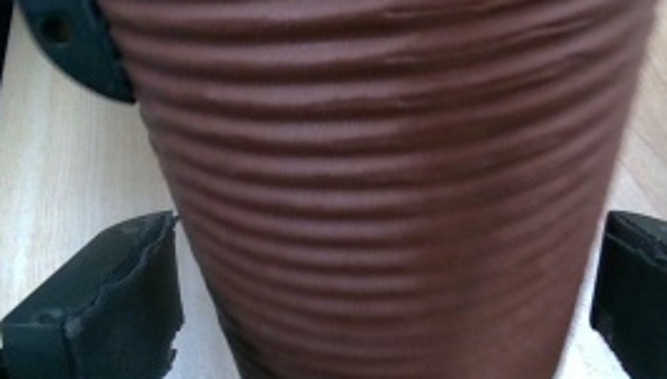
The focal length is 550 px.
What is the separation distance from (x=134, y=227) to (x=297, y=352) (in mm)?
34

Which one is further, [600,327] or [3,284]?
[3,284]

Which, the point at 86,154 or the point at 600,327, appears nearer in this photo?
the point at 600,327

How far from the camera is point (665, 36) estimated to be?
0.214 meters

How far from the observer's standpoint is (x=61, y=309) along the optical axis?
65mm

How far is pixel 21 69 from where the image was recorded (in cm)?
27.4

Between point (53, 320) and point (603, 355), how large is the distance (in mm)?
147

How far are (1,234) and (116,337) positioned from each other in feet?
0.592

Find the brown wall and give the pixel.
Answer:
(377,192)

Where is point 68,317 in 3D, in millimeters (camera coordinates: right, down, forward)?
(-31, 15, 64)

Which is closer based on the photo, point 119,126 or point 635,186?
point 635,186

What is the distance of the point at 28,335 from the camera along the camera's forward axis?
62mm

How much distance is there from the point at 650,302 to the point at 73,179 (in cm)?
21.5

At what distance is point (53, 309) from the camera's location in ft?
0.213

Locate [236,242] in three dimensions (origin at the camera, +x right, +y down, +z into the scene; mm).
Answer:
(-13, 7, 72)

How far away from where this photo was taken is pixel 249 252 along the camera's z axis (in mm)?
71

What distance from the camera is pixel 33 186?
0.752ft

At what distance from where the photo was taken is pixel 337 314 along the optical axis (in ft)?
0.239
